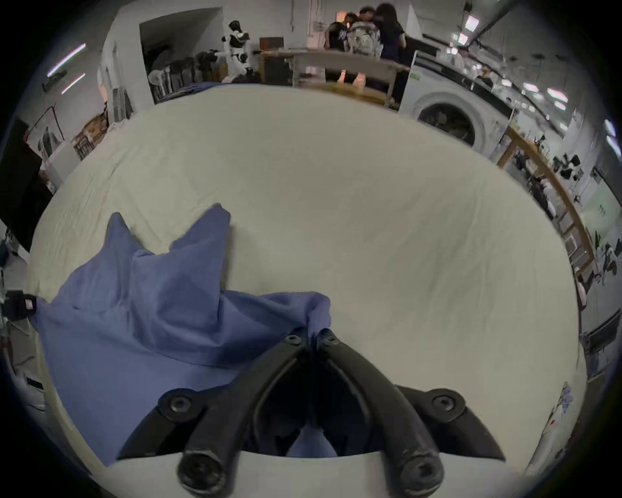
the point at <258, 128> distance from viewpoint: 0.289 m
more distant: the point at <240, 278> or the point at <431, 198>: The point at <431, 198>
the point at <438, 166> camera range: 0.277 m
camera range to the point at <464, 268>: 0.172 m
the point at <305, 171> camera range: 0.226 m
